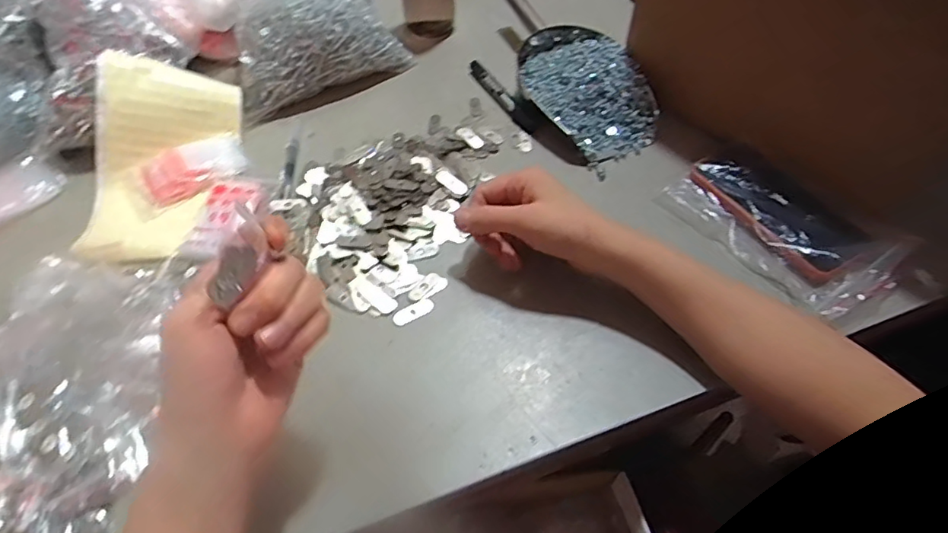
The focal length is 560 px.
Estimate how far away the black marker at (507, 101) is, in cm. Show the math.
Edges: (471, 61), (536, 129)
Actual size parallel to the image plane ≈ 10.6 cm
Size in the image = √((536 − 471)² + (129 − 61)²) = 94 px
Distance from the camera = focal length × actual size ÷ size in the image = 560 × 10.6 ÷ 94 = 63.1 cm
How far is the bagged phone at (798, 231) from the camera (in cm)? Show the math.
Edges: (671, 184), (887, 293)
Actual size parallel to the image plane ≈ 21.7 cm
Size in the image = √((887 − 671)² + (293 − 184)²) = 242 px
Distance from the camera = focal length × actual size ÷ size in the image = 560 × 21.7 ÷ 242 = 50.2 cm
